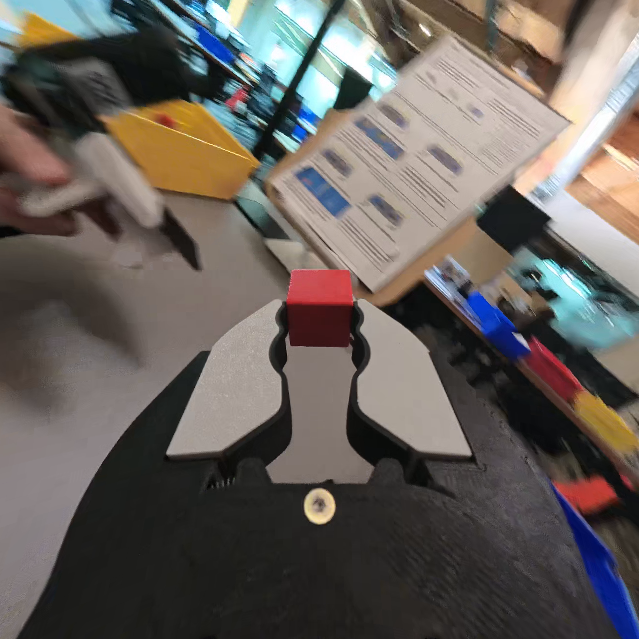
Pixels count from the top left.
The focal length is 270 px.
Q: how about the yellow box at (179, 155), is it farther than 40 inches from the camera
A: no
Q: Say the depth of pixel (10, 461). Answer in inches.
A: 6.3 inches
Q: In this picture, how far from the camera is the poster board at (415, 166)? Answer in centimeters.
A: 46.3 centimeters
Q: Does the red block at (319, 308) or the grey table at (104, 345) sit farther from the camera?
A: the grey table
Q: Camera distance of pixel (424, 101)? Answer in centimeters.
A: 48.2 centimeters
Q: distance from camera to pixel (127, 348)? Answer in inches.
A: 9.7 inches
